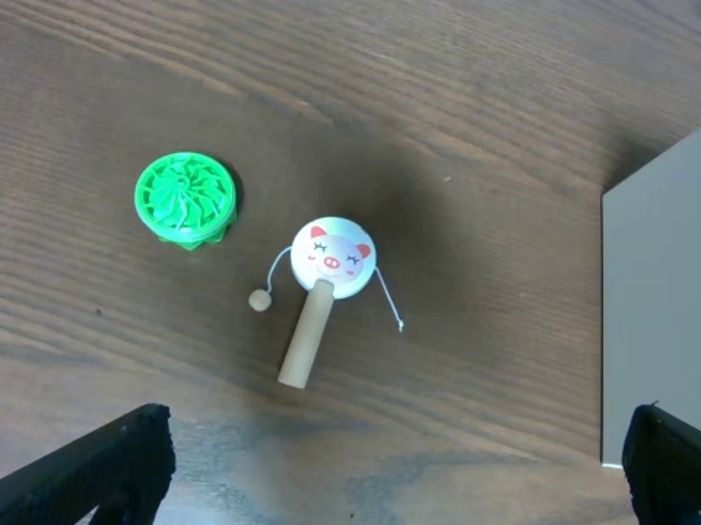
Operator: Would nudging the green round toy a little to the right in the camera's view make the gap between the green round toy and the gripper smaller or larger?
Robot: smaller
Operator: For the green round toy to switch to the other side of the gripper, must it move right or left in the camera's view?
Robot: right
